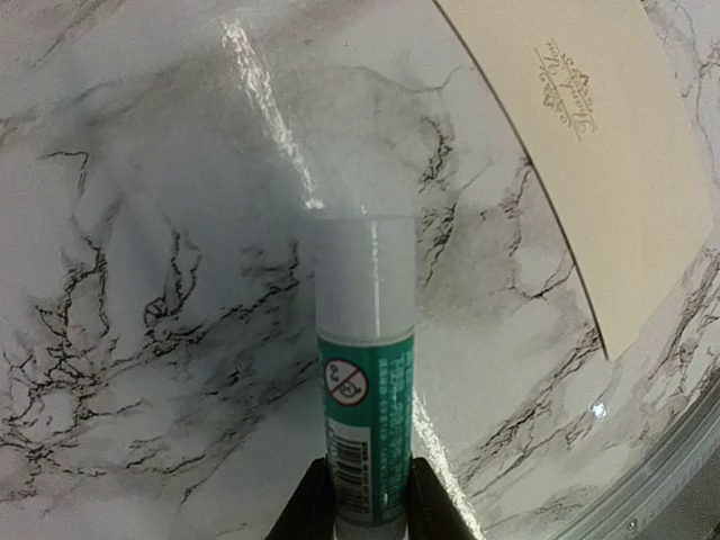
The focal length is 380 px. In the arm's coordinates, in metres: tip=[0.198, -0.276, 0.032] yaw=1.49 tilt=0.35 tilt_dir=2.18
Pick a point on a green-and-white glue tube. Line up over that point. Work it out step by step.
Green-and-white glue tube: pixel (363, 253)
Spot straight below the gripper: (370, 475)
Error right in the picture: about -0.005 m
Error up in the picture: about 0.062 m
Picture right, in the arm's axes = (cos(yaw), sin(yaw)) = (cos(1.49), sin(1.49)) = (0.081, 0.997)
Picture up, in the arm's axes = (-sin(yaw), cos(yaw)) = (-0.997, 0.081)
Move = error right * picture right + error up * picture up = -0.005 * (0.081, 0.997) + 0.062 * (-0.997, 0.081) = (-0.062, 0.000) m
Target = tip + move = (0.198, -0.276) + (-0.062, 0.000) = (0.136, -0.276) m
Distance to move = sqrt((-0.062)^2 + 0.000^2) = 0.062 m
Lined up already (within 0.02 m)? 0.062 >= 0.02, so no
